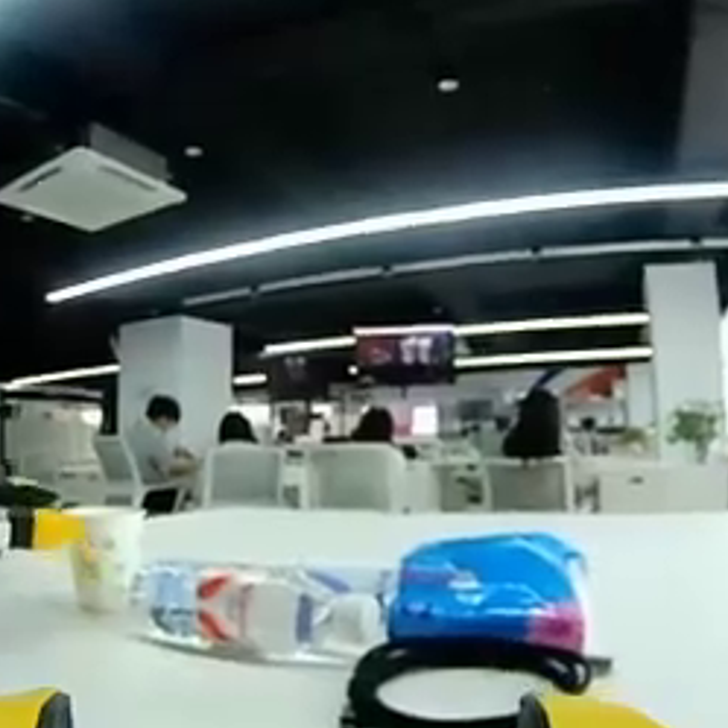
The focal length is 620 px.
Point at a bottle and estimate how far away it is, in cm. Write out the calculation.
Position in the image: (241, 612)
Edge pixels: (259, 658), (263, 567)
Size in pixels = √((263 − 259)² + (658 − 567)²) = 91 px
True size ≈ 6.0 cm
Distance from the camera = focal length × true size / size in pixels = 620 × 6.0 / 91 = 40.9 cm
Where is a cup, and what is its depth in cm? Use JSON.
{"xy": [103, 559], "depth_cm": 50.1}
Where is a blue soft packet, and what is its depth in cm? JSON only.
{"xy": [513, 589], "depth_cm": 38.4}
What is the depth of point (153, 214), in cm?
446.1
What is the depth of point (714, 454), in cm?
300.5
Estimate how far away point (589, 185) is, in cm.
389.0
